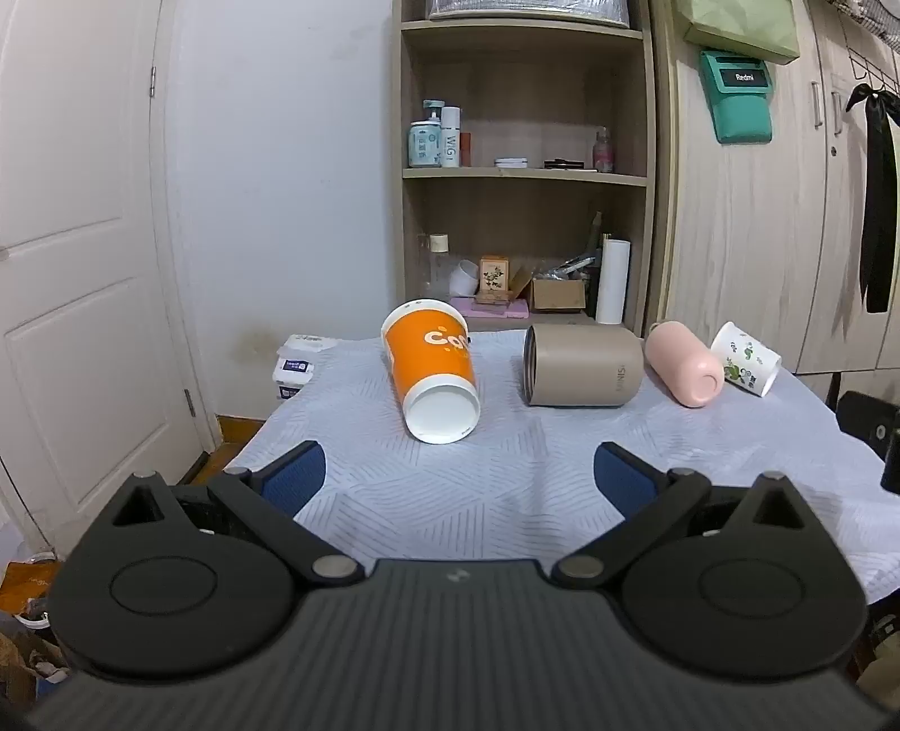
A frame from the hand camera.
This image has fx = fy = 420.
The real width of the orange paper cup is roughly 2.7 inches.
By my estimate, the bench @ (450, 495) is 10.7 inches from the camera.
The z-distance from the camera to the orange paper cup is 12.6 inches.
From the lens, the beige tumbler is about 13.6 inches away.
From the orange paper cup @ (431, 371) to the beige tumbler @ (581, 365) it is 5.0 inches.
